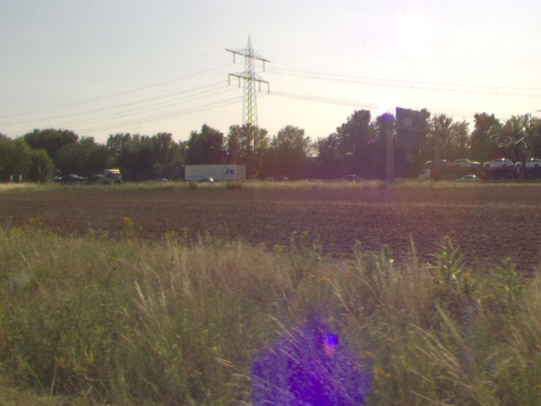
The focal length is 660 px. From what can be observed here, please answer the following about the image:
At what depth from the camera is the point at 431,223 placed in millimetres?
15804

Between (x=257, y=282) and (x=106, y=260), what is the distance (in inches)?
108

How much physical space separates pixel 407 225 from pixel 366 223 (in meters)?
1.13

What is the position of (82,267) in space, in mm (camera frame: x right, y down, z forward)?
(-2323, 776, 8721)

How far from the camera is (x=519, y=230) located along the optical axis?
13.7 meters

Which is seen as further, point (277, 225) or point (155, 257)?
point (277, 225)

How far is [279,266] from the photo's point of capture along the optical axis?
744cm

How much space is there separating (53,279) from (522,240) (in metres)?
8.16

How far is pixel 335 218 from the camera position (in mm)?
18248

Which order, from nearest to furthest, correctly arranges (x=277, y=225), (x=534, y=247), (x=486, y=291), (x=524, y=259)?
(x=486, y=291) → (x=524, y=259) → (x=534, y=247) → (x=277, y=225)

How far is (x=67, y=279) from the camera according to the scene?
27.3 ft

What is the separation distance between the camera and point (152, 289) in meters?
7.43

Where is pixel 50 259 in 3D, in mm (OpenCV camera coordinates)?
(-2952, 734, 9497)

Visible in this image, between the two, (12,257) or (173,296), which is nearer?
(173,296)

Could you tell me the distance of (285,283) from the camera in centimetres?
669

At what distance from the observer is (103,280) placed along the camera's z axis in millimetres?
7930

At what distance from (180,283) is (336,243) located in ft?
20.4

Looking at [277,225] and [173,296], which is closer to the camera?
[173,296]

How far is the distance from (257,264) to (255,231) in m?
7.89

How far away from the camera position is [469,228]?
14.5 meters

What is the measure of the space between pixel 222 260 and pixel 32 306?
208 cm

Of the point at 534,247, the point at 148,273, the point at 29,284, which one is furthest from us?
the point at 534,247

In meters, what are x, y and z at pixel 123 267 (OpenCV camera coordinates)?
(-1.74, 0.73, 8.26)
